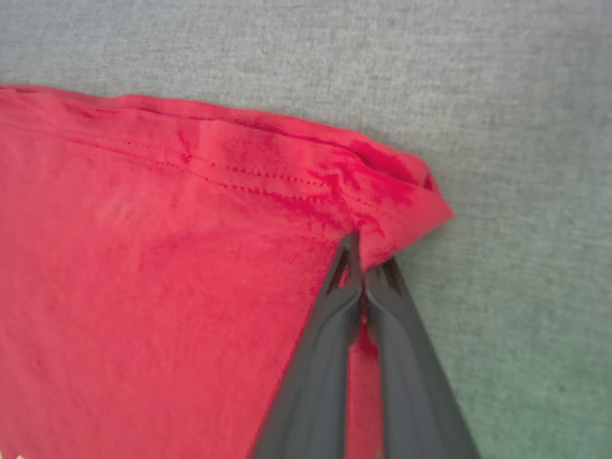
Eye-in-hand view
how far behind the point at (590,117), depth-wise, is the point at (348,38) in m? 0.025 metres
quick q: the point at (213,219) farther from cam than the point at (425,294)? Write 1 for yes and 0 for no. 1
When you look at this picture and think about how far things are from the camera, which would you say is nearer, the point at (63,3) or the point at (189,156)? the point at (189,156)
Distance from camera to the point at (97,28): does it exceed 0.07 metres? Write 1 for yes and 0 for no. 1
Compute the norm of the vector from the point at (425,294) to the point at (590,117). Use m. 0.069 metres
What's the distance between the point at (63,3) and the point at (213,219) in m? 0.119 metres
